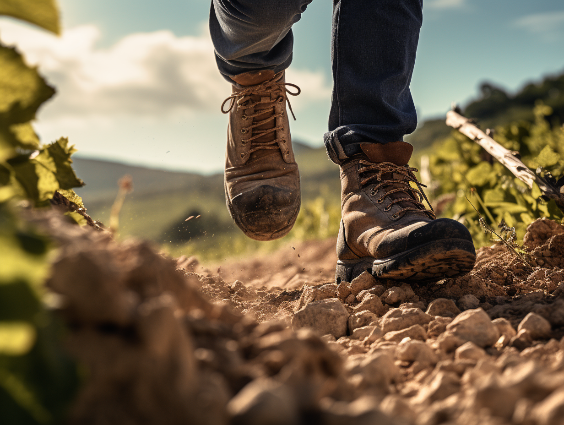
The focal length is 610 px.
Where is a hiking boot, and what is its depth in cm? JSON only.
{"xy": [262, 156], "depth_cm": 101.2}
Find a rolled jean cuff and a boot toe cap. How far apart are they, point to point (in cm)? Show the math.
Rolled jean cuff: pixel (245, 68), depth ≈ 97.8 cm
Boot toe cap: pixel (265, 211), depth ≈ 96.9 cm
Offset in the image plane ≈ 23.2 cm
Depth offset = 97.8 - 96.9 = 0.9 cm
Total distance = √(offset in the image plane² + depth offset²) = √(23.2² + 0.9²) = 23.2 cm
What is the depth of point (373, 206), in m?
0.854
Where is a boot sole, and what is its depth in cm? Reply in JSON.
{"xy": [415, 262], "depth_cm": 76.0}
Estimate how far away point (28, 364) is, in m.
0.429
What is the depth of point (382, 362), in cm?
53.2
